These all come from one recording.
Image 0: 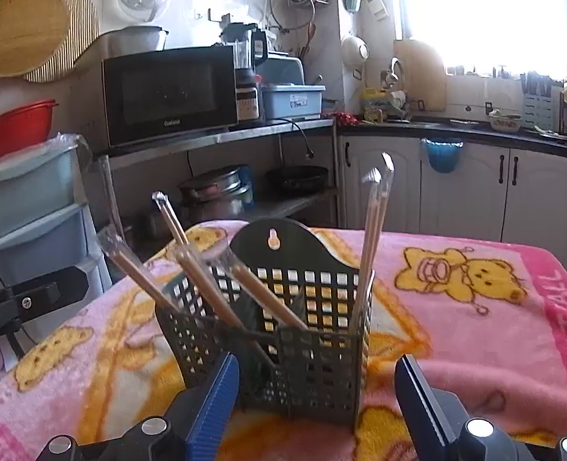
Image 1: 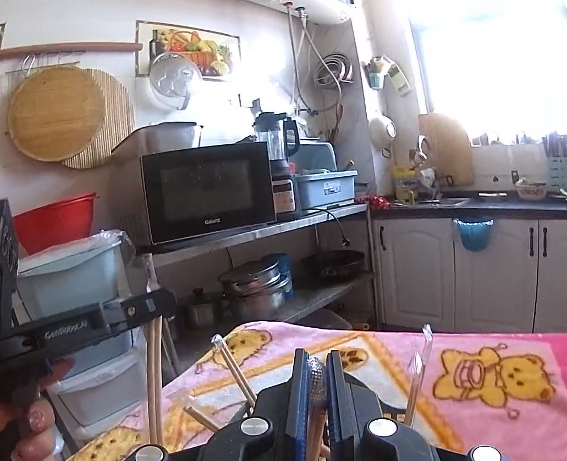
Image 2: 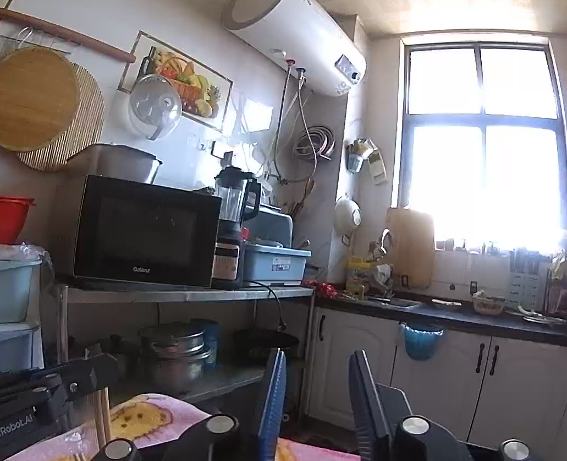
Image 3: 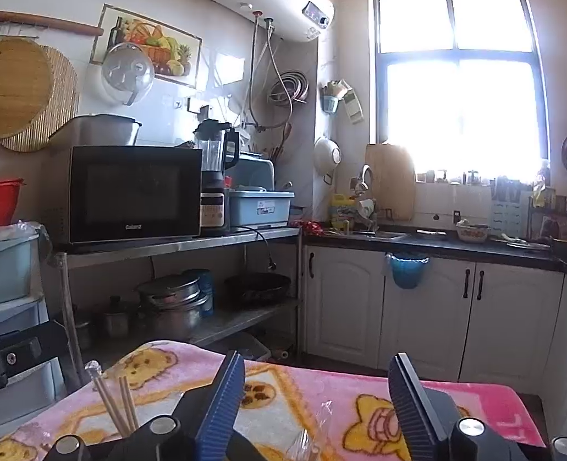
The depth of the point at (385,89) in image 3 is 2102 millimetres.
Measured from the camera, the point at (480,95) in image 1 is 1745 millimetres away.
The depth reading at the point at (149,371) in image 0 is 350 millimetres.
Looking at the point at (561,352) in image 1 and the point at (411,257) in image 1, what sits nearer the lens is the point at (561,352) in image 1.
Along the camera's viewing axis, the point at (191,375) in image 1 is 629 millimetres out.
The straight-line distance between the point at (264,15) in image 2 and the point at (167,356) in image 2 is 1425 millimetres.
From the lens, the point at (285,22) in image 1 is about 1803 millimetres away.
